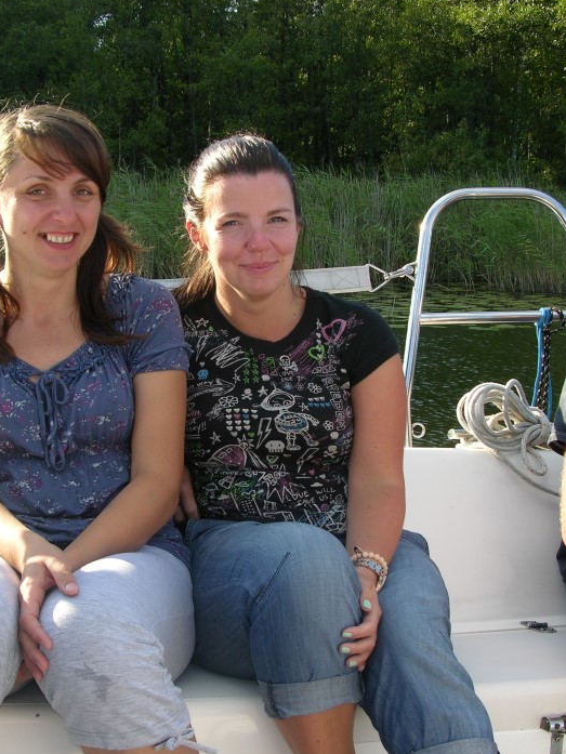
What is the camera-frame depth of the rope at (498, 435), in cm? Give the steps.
Edge pixels: (449, 431), (558, 491)
Physical size across the view ≈ 22.1 cm
Apparent size = √((558 − 449)² + (491 − 431)²) = 124 px
Focal length ≈ 1120 px
Distance = focal length × physical size / apparent size = 1120 × 22.1 / 124 = 199.6 cm
